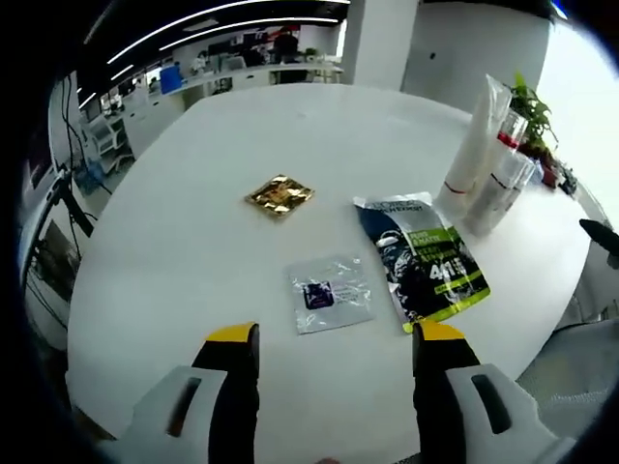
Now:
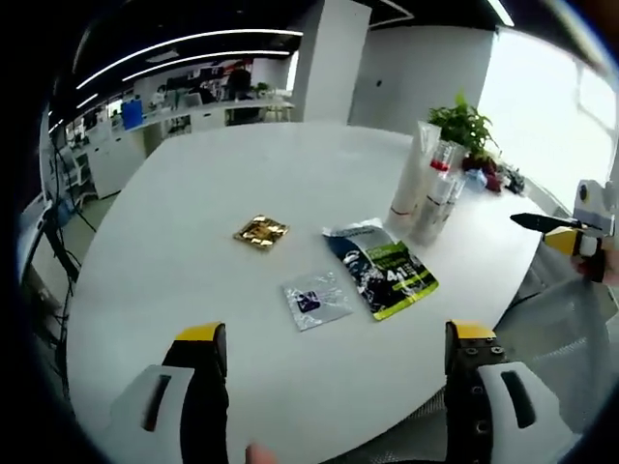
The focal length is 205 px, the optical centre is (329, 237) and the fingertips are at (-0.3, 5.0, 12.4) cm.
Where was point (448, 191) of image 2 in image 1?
[517, 174]
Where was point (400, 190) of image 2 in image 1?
[458, 163]
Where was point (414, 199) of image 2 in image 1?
[473, 177]
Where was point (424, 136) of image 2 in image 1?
[493, 99]
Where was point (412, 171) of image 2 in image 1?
[475, 141]
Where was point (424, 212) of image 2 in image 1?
[484, 193]
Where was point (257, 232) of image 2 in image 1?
[273, 195]
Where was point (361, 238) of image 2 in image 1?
[404, 215]
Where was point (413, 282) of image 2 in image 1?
[460, 285]
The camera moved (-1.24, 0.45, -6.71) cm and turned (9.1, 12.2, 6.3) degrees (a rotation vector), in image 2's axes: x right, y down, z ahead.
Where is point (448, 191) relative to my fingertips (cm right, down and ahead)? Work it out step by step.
Same point in image 1: (517, 174)
Lens distortion: too large to triangulate
Estimated depth ≈ 27.0 cm
Right of the camera ≈ 18.1 cm
Down from the camera ≈ -7.0 cm
From the fingertips = (right, down, depth) - fingertips = (18.1, -7.0, 27.0) - (-0.3, 5.0, 12.4) = (18.4, -12.0, 14.6) cm
Between the fingers? no
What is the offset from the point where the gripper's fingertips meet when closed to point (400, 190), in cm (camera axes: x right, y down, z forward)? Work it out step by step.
Same point in image 1: (458, 163)
Lens distortion: too large to triangulate
Estimated depth ≈ 31.1 cm
Right of the camera ≈ 11.5 cm
Down from the camera ≈ -7.5 cm
From the fingertips = (right, down, depth) - fingertips = (11.5, -7.5, 31.1) - (-0.3, 5.0, 12.4) = (11.8, -12.5, 18.7) cm
Between the fingers? no
